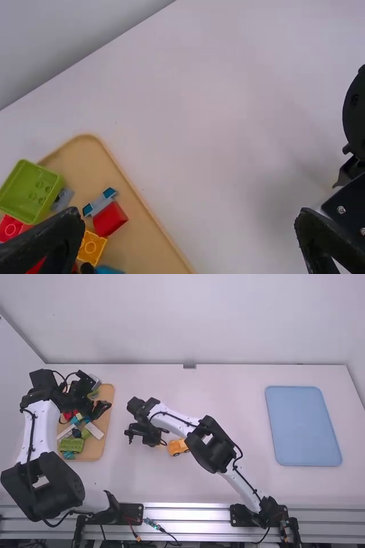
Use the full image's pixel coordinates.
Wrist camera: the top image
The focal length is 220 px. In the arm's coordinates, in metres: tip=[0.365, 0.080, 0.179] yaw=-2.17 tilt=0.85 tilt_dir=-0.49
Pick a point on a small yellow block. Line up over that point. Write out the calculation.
Small yellow block: pixel (92, 247)
Going straight down, the gripper lands at: (207, 225)
Gap right in the picture ≈ -0.140 m
Gap up in the picture ≈ -0.024 m
Picture right, in the arm's axes = (cos(yaw), sin(yaw)) = (cos(-2.17), sin(-2.17)) = (-0.564, -0.826)
Picture up, in the arm's axes = (-sin(yaw), cos(yaw)) = (0.826, -0.564)
Move = gap right × picture right + gap up × picture up = -0.140 × (-0.564, -0.826) + (-0.024) × (0.826, -0.564) = (0.059, 0.129) m
New position = tip + move = (0.365, 0.080) + (0.059, 0.129) = (0.424, 0.209) m
Length of the move = √(0.059² + 0.129²) = 0.142 m
Lined up already (within 0.02 m)? 0.142 ≥ 0.02, so no
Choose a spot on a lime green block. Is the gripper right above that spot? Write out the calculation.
Lime green block: pixel (31, 192)
Going straight down, the gripper lands at: (207, 225)
Gap right in the picture ≈ -0.233 m
Gap up in the picture ≈ 0.041 m
Picture right, in the arm's axes = (cos(yaw), sin(yaw)) = (cos(-2.17), sin(-2.17)) = (-0.564, -0.826)
Picture up, in the arm's axes = (-sin(yaw), cos(yaw)) = (0.826, -0.564)
Move = gap right × picture right + gap up × picture up = -0.233 × (-0.564, -0.826) + 0.041 × (0.826, -0.564) = (0.165, 0.169) m
New position = tip + move = (0.365, 0.080) + (0.165, 0.169) = (0.530, 0.249) m
Length of the move = √(0.165² + 0.169²) = 0.236 m
Lined up (within 0.02 m)? 0.236 ≥ 0.02, so no
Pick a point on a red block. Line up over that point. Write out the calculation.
Red block: pixel (110, 218)
Going straight down, the gripper lands at: (207, 225)
Gap right in the picture ≈ -0.121 m
Gap up in the picture ≈ 0.008 m
Picture right, in the arm's axes = (cos(yaw), sin(yaw)) = (cos(-2.17), sin(-2.17)) = (-0.564, -0.826)
Picture up, in the arm's axes = (-sin(yaw), cos(yaw)) = (0.826, -0.564)
Move = gap right × picture right + gap up × picture up = -0.121 × (-0.564, -0.826) + 0.008 × (0.826, -0.564) = (0.075, 0.095) m
New position = tip + move = (0.365, 0.080) + (0.075, 0.095) = (0.440, 0.175) m
Length of the move = √(0.075² + 0.095²) = 0.121 m
Lined up already (within 0.02 m)? 0.121 ≥ 0.02, so no
